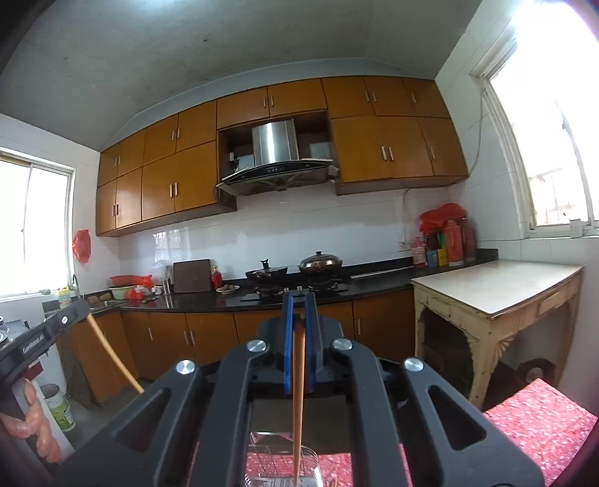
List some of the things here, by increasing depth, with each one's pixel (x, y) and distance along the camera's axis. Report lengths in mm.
- red thermos: [452, 231], 1417 mm
- range hood: [277, 165], 1462 mm
- black frying pan: [267, 275], 1496 mm
- gas stove: [270, 295], 1500 mm
- silver wok with lid: [318, 264], 1511 mm
- red plastic bag: [435, 219], 1613 mm
- red plastic bag: [131, 295], 1706 mm
- red bottle: [216, 278], 1865 mm
- red plastic bag: [146, 281], 1884 mm
- brown cutting board: [192, 276], 1897 mm

